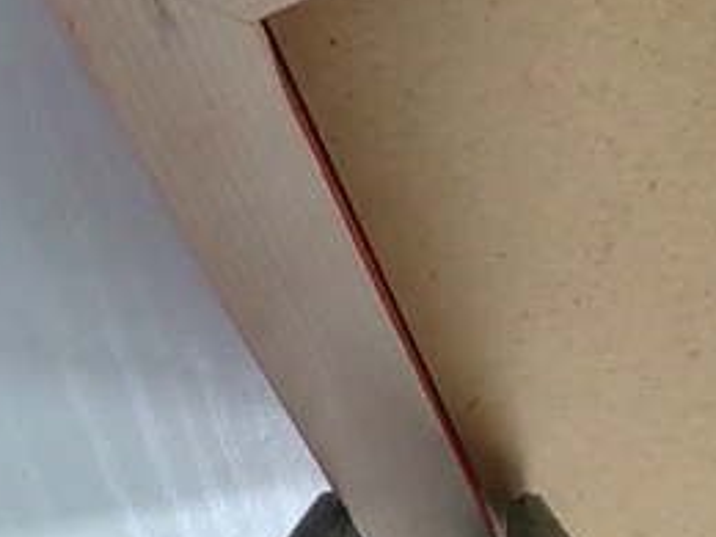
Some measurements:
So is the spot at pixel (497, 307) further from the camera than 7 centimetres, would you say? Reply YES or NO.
YES

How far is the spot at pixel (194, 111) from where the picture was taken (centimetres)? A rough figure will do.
Somewhere near 11 centimetres.

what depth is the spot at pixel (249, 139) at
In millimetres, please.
116 millimetres or so.

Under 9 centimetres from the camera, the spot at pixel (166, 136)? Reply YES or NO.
NO

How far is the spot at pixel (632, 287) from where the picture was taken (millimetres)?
Roughly 140 millimetres.

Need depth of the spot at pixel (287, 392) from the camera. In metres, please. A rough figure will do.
The spot at pixel (287, 392) sits about 0.13 metres away.

